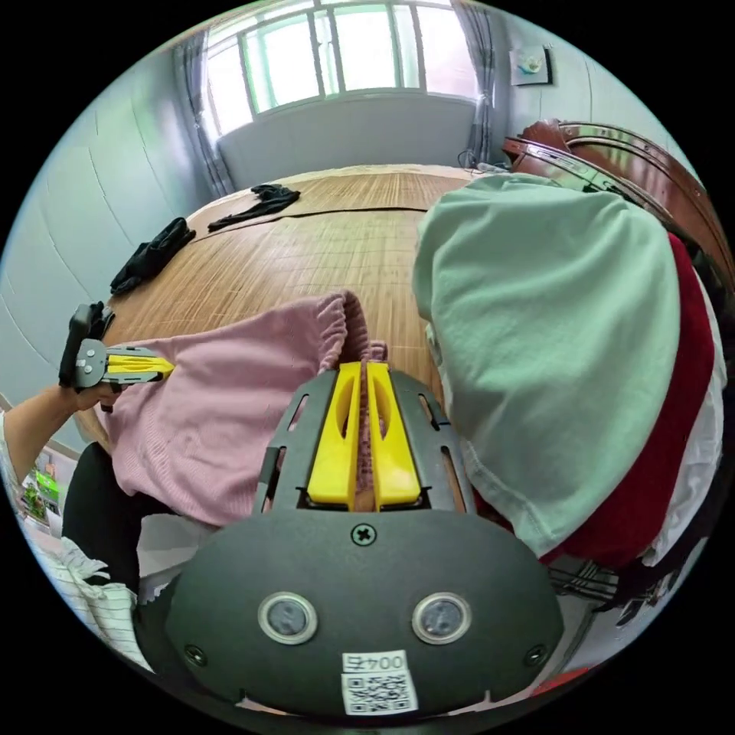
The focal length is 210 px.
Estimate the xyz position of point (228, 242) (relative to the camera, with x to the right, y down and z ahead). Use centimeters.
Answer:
(-43.8, -41.1, 50.8)

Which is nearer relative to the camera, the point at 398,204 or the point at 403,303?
the point at 403,303

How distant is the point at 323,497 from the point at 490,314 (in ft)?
0.498

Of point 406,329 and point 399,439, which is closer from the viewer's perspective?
point 399,439

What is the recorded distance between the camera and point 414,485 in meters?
0.061

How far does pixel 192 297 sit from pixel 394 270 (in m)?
0.460

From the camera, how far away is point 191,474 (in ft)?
0.574

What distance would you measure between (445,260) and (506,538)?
19.1 cm

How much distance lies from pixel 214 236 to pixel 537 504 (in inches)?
39.96

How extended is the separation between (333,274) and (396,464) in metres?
0.359

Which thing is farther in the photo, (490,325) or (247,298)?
(247,298)

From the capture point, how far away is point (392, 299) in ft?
1.003

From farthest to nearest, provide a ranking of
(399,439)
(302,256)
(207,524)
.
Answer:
(302,256) > (207,524) > (399,439)

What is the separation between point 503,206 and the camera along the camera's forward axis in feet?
0.420

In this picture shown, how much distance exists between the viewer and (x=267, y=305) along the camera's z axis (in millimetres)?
328

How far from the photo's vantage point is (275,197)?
0.610m

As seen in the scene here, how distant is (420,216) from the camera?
462mm

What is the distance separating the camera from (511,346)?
12.2cm

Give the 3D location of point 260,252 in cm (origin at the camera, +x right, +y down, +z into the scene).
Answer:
(-26.3, -29.6, 43.4)

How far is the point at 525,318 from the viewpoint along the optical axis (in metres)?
0.119

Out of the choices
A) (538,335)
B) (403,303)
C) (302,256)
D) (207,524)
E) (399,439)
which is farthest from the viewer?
(302,256)

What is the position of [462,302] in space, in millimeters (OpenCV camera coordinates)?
(73, -56, 151)

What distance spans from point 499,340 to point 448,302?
52 millimetres
